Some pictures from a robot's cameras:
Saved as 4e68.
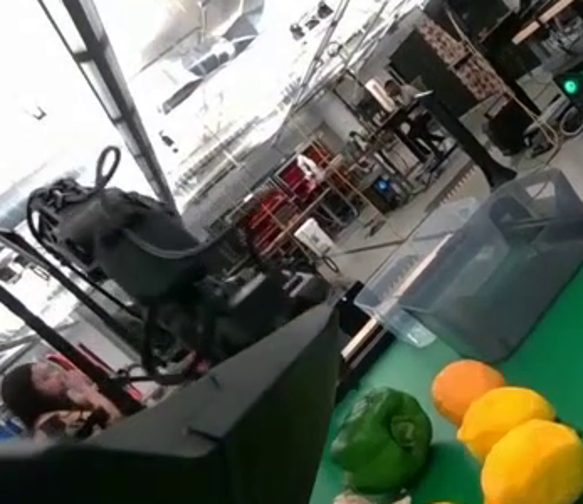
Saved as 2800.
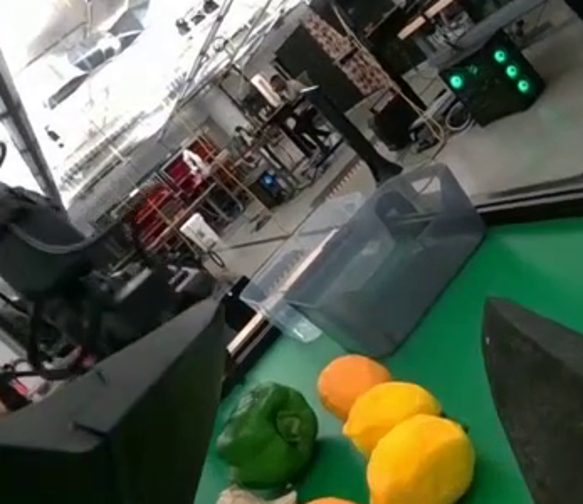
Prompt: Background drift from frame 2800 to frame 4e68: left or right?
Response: right

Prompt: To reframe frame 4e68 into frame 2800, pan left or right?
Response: right

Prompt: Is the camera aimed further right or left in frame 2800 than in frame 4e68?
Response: right

